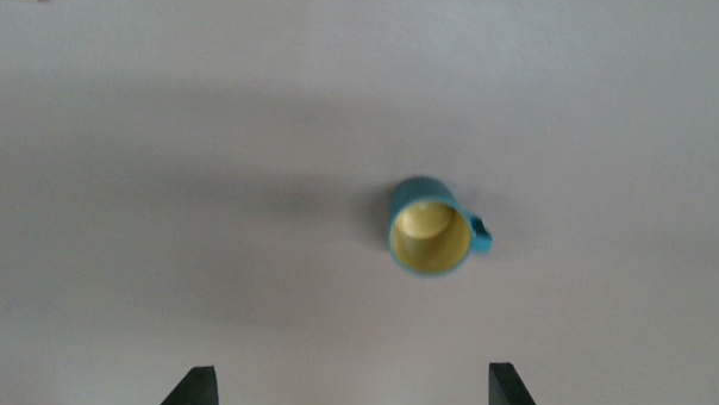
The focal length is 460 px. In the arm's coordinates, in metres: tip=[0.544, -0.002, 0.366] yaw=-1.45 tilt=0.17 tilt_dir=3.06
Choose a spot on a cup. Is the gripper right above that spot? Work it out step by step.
Cup: at (435, 232)
Where the gripper would land: (381, 165)
Error right in the picture: about 0.059 m
Error up in the picture: about -0.075 m
Picture right, in the arm's axes = (cos(yaw), sin(yaw)) = (cos(-1.45), sin(-1.45)) = (0.121, -0.993)
Picture up, in the arm's axes = (-sin(yaw), cos(yaw)) = (0.993, 0.121)
Move = error right * picture right + error up * picture up = 0.059 * (0.121, -0.993) + (-0.075) * (0.993, 0.121) = (-0.067, -0.068) m
New position = tip + move = (0.544, -0.002) + (-0.067, -0.068) = (0.477, -0.070) m
Length of the move = sqrt((-0.067)^2 + (-0.068)^2) = 0.095 m
Lined up (within 0.02 m)? 0.095 >= 0.02, so no
